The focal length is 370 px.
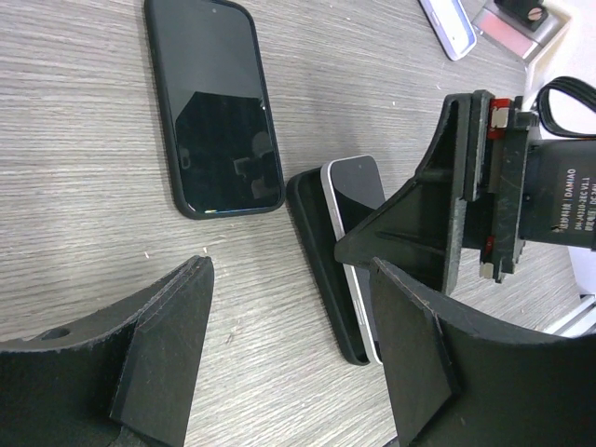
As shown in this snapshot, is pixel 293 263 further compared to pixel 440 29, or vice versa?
pixel 440 29

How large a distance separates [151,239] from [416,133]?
0.944 ft

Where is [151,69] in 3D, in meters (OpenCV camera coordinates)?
(-0.091, -0.096, 0.223)

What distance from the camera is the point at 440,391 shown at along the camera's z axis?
0.265ft

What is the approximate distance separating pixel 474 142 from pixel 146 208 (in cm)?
17.4

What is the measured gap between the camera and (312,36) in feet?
1.024

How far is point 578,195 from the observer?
17.0 centimetres

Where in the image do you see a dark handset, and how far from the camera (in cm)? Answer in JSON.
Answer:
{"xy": [219, 112], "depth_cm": 23.5}

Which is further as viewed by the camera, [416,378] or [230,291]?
[230,291]

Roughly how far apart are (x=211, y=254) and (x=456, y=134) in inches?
5.98

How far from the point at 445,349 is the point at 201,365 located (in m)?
0.168

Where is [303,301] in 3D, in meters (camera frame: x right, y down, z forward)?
(0.003, 0.054, 0.260)

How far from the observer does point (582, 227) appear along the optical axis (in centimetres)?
17.2

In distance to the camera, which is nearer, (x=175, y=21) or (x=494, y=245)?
(x=494, y=245)

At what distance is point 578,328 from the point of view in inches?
21.59

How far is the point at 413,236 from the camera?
0.201 meters

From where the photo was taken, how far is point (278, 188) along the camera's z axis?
0.251 m

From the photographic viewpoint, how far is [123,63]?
8.43 inches
